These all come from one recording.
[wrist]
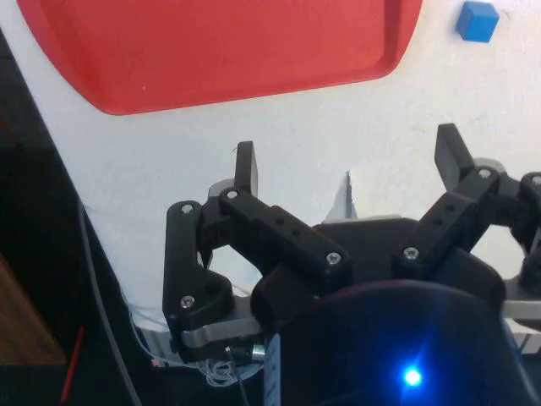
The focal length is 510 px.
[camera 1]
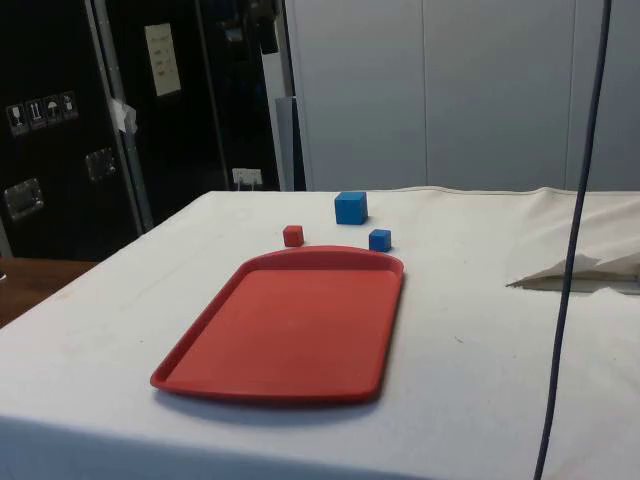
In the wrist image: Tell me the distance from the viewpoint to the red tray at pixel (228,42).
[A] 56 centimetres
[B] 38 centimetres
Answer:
A
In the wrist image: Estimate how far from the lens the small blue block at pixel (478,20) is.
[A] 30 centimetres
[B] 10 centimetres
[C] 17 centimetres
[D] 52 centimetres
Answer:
D
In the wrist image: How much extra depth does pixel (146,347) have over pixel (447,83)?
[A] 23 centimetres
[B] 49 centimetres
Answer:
B
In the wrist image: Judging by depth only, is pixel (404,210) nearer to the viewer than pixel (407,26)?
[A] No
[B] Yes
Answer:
A
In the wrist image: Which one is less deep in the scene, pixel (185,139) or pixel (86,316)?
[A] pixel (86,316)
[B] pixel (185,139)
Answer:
B
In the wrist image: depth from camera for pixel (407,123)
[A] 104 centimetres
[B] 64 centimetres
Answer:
B
